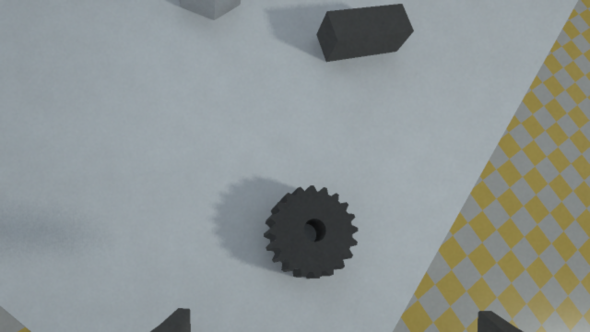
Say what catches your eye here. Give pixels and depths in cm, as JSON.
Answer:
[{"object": "gear", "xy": [325, 228], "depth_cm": 19.6}, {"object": "block", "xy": [363, 31], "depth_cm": 23.4}]

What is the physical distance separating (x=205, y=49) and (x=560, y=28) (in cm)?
29.8

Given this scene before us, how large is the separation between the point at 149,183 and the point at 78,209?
0.118 ft

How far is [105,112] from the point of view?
205mm

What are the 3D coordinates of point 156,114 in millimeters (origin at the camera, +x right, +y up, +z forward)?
(-79, 29, 211)

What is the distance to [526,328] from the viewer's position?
22.6 cm

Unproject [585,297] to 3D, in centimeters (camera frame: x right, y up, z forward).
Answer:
(19.0, -8.6, 24.2)

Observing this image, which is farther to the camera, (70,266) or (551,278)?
(551,278)

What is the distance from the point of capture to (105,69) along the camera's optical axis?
21.2cm

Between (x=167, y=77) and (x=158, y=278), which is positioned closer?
(x=158, y=278)

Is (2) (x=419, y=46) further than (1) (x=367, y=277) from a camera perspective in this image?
Yes

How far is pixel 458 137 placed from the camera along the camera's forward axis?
0.256 meters

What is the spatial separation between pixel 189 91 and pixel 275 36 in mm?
70

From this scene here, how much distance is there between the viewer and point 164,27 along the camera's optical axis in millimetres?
229

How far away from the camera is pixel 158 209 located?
0.196m

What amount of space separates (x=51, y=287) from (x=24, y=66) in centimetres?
11.9

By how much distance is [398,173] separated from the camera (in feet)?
0.777

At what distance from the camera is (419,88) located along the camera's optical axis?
261 millimetres
